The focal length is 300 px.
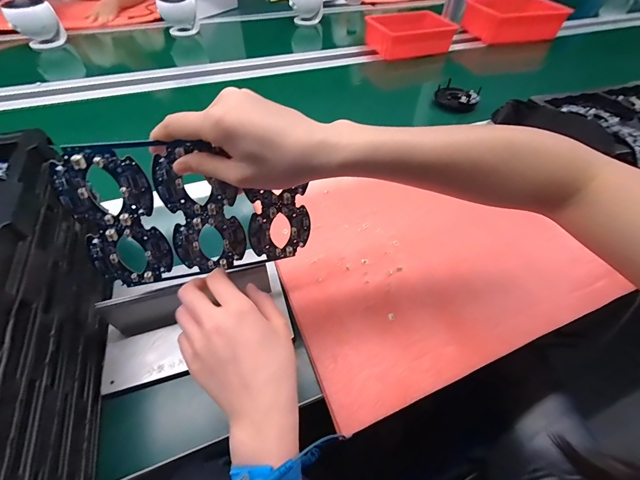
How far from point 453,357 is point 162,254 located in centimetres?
32.8

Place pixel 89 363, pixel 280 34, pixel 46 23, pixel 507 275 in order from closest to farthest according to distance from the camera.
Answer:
pixel 89 363 → pixel 507 275 → pixel 46 23 → pixel 280 34

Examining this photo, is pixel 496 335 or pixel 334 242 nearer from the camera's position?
pixel 496 335

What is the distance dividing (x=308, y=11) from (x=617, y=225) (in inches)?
50.34

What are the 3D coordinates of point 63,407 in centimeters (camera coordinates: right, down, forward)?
(-22.1, 14.4, 25.7)

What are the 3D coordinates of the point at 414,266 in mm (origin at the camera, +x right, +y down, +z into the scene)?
(128, 36, 405)

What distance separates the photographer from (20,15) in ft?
2.856

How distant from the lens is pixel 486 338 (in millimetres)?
351

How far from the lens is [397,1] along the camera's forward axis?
4.689 ft

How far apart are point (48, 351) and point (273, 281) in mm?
222

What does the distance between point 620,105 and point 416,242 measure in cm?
71.1

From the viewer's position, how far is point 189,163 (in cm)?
23.7

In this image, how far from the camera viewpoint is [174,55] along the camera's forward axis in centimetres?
110.0

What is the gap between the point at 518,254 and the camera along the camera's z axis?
0.428 m

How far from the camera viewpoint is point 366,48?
98.0 centimetres

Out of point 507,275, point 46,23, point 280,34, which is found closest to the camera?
point 507,275

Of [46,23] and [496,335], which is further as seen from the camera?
[46,23]

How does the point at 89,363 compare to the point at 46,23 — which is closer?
the point at 89,363

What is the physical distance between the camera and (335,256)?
1.360ft

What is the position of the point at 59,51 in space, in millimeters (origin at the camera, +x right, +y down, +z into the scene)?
(-853, -616, 973)

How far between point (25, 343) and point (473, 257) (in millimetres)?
496

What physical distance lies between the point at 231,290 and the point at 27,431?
0.169m

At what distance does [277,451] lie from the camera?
21.5 centimetres
